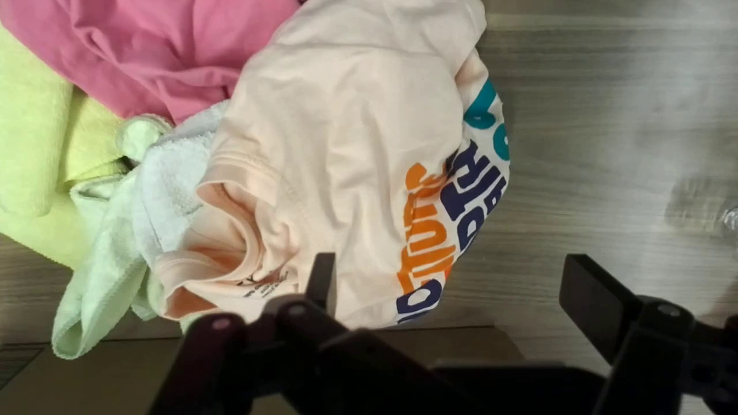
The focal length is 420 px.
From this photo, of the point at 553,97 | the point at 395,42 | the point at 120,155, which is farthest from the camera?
the point at 553,97

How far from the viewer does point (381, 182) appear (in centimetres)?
26.4

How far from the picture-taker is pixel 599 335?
0.135 m

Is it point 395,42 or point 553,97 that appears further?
point 553,97

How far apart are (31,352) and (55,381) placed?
5.8 cm

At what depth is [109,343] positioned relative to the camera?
37.9 centimetres

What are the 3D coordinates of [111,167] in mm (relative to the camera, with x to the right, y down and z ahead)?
(-198, -33, 324)

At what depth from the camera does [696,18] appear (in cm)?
32.9

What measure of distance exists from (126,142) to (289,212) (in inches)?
5.85

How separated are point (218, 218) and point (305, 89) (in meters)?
0.107

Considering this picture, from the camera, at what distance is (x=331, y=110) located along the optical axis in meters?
0.254

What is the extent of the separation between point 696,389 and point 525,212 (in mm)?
270

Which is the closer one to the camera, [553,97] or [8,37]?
[8,37]

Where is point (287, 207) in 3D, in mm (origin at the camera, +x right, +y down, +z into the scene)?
(-50, -1, 258)

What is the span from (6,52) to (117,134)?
0.250 ft

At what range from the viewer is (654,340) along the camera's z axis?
9.5 centimetres

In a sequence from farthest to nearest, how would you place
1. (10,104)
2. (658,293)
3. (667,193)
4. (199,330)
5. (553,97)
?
1. (658,293)
2. (667,193)
3. (553,97)
4. (10,104)
5. (199,330)

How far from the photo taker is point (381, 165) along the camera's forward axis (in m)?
0.263

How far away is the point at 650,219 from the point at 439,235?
0.230m

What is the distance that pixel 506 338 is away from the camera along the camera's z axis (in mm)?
390

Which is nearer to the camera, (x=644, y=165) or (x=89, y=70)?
(x=89, y=70)

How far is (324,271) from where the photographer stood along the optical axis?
14.0 centimetres

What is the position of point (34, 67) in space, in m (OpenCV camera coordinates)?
(-0.220, -0.094, 0.277)
